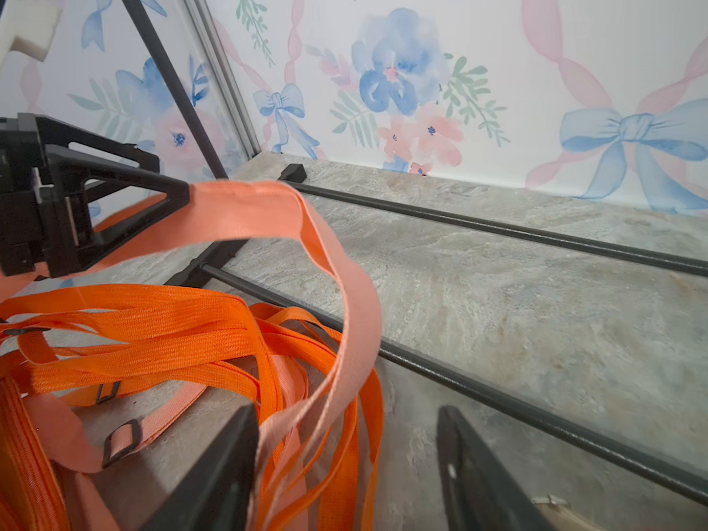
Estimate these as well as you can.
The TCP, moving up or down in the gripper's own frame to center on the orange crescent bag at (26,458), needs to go 152 millimeters down.
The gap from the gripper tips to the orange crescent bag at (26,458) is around 293 millimeters.
